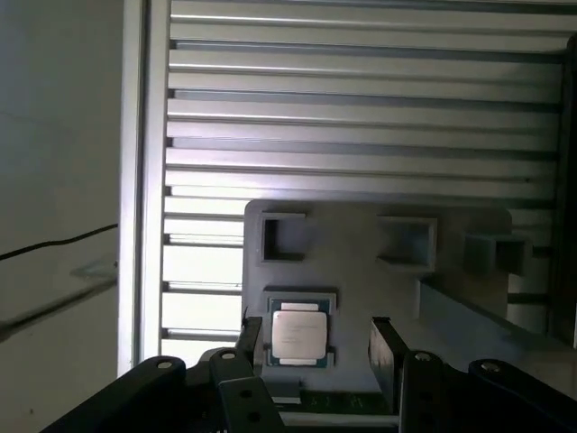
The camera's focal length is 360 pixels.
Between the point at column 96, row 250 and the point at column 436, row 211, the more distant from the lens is the point at column 96, row 250.
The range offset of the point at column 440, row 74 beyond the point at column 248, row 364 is 183 mm.
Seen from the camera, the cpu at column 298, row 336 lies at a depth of 276 mm.
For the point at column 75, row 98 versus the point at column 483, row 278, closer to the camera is the point at column 483, row 278.
